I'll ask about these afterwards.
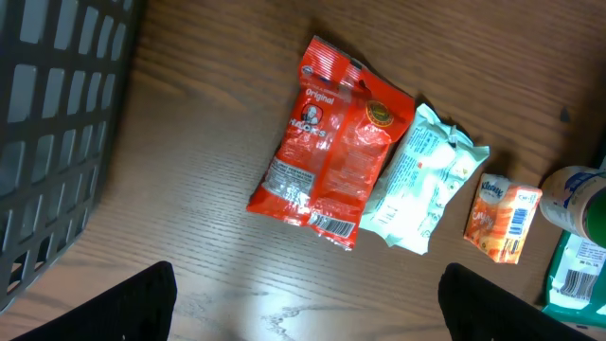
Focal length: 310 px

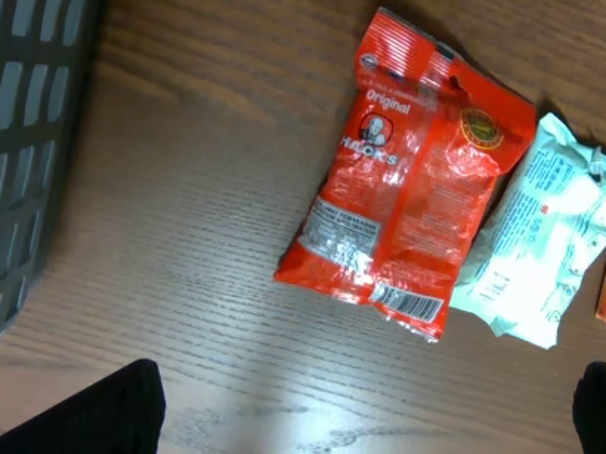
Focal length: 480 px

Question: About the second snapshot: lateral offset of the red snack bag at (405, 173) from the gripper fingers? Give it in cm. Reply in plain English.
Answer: Best guess: 2.3 centimeters right.

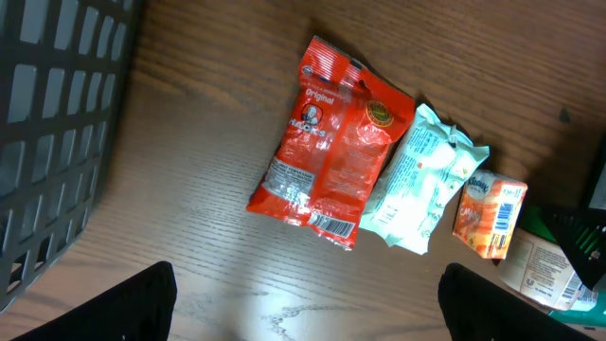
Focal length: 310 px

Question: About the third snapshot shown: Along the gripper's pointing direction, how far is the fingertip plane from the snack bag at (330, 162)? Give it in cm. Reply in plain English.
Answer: 17.4 centimeters in the pointing direction.

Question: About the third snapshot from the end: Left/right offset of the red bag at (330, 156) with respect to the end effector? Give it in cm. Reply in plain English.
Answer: Roughly 2.3 centimeters right for the red bag at (330, 156).

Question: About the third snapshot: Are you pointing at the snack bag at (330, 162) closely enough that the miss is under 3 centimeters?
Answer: Nope.

